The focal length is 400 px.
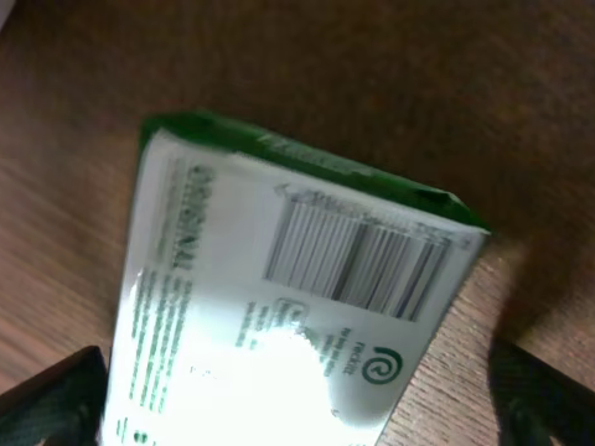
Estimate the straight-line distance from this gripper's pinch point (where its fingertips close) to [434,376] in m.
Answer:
0.037

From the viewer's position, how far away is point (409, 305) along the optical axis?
0.064 m

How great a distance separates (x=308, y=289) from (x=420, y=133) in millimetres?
41

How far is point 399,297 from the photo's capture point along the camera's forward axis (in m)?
0.063

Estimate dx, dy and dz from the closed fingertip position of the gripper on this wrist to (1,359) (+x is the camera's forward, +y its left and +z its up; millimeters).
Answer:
(14, 80, -4)

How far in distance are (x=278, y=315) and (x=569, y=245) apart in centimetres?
6.7

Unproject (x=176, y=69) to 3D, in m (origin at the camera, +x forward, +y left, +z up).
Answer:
(0.080, 0.024, 0.031)

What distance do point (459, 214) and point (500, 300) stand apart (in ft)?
0.136

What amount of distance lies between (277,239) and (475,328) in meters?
0.062

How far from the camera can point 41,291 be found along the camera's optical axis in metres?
0.100

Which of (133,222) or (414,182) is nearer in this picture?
(133,222)

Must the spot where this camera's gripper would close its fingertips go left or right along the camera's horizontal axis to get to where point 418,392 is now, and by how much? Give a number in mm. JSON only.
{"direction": "right", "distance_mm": 33}

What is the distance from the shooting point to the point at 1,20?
7.8cm

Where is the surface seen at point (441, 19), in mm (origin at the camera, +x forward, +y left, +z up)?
(74, -27, 38)

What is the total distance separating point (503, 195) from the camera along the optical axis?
8.5 cm

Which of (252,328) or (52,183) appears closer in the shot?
(252,328)

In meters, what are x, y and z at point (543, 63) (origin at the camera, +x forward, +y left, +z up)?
(0.076, -0.046, 0.030)

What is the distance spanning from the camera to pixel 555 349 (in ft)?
0.318

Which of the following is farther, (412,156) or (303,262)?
(412,156)

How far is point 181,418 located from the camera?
2.93 inches

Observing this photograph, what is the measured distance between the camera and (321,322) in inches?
2.55

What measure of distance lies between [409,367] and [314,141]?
0.046m

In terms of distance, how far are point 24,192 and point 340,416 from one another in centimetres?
8.5

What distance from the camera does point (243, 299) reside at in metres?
0.064
